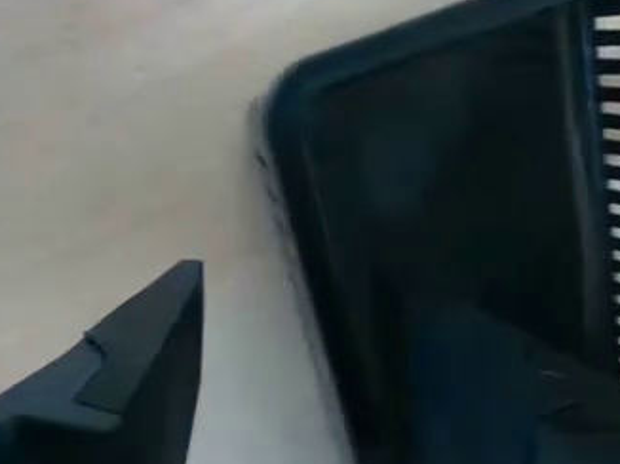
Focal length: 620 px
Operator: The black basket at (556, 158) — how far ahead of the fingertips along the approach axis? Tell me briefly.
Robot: Still 5.4 cm.
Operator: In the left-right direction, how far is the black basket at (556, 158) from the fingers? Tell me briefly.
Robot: It comes to 7.1 cm to the right.
